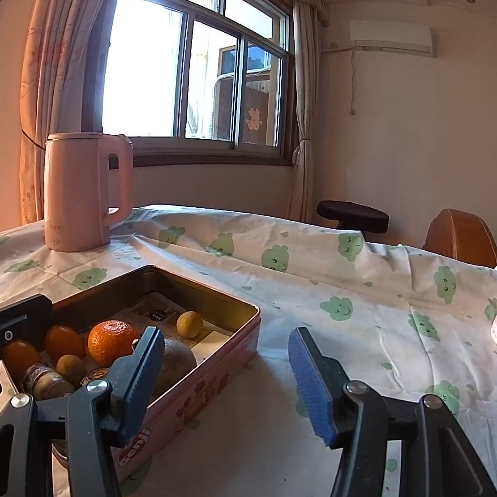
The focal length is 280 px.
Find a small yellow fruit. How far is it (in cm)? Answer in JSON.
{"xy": [190, 321], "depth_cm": 25.3}
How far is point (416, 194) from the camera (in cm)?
186.8
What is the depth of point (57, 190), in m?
0.405
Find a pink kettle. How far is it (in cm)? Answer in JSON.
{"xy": [78, 216], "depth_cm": 43.2}
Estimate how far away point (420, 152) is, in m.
1.740
